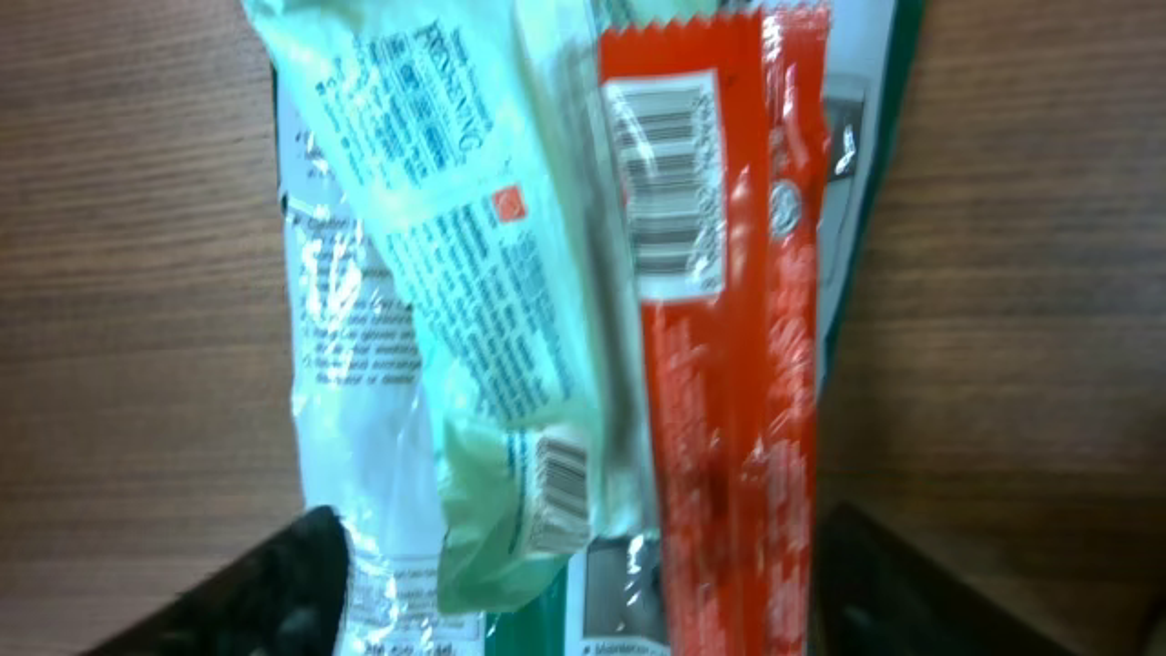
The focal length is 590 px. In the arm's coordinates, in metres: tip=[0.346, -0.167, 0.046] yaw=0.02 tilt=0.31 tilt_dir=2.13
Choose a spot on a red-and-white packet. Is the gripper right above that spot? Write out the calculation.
Red-and-white packet: pixel (711, 81)
Going straight down, the gripper lands at: (596, 484)
Gap right in the image: about 0.018 m
Gap up in the image: about 0.070 m
Image right, in the arm's axes = (cos(yaw), sin(yaw)) = (cos(0.02), sin(0.02)) = (1.000, 0.020)
Image up, in the arm's axes = (-sin(yaw), cos(yaw)) = (-0.020, 1.000)
Move = gap right * image right + gap up * image up = 0.018 * (1.000, 0.020) + 0.070 * (-0.020, 1.000) = (0.017, 0.070) m
Target = tip + move = (0.346, -0.167) + (0.017, 0.070) = (0.363, -0.097) m
Distance to move = sqrt(0.017^2 + 0.070^2) = 0.072 m
Lined up (within 0.02 m)? 0.072 >= 0.02, so no
